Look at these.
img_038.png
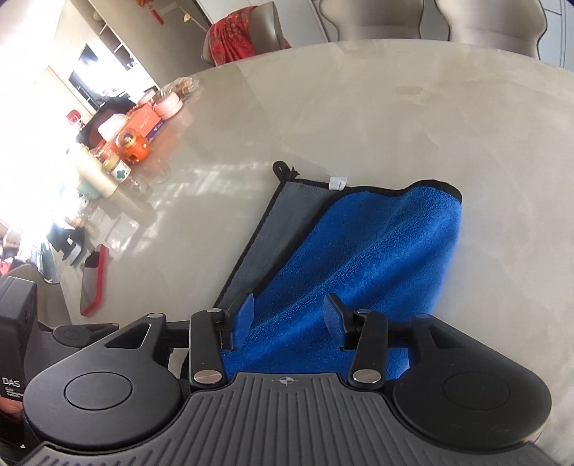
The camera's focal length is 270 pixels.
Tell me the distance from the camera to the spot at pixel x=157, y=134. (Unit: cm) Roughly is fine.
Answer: 67
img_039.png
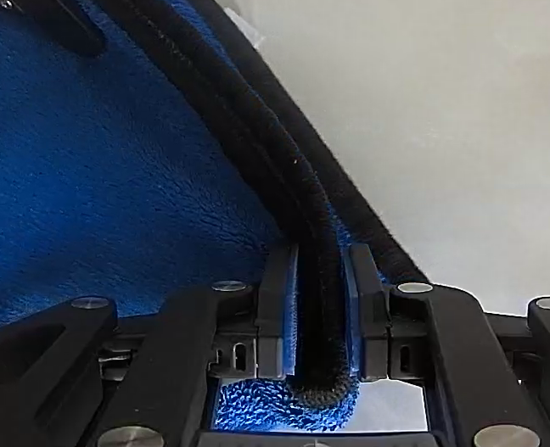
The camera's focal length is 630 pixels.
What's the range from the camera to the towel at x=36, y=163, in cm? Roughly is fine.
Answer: 18
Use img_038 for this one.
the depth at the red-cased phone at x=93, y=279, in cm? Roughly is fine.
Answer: 42
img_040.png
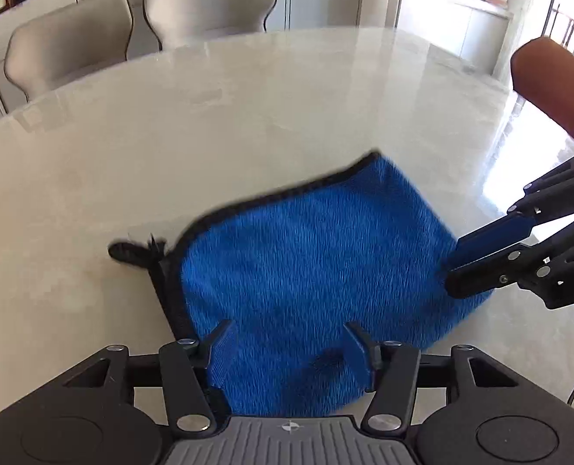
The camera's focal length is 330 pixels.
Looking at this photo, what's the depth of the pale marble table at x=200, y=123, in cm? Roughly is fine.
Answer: 32
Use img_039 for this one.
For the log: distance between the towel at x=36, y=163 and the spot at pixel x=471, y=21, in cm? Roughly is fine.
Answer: 18
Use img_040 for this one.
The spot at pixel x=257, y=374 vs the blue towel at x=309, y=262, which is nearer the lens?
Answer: spot at pixel x=257, y=374
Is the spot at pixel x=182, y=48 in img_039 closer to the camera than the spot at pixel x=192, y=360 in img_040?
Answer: No.
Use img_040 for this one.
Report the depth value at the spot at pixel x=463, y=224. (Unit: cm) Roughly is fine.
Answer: 24
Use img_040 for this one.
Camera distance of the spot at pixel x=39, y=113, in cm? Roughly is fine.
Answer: 38
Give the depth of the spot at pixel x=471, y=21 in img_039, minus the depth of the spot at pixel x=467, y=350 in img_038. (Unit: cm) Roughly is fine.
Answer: 19
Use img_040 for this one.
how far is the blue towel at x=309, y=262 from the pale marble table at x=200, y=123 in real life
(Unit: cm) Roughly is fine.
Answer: 20
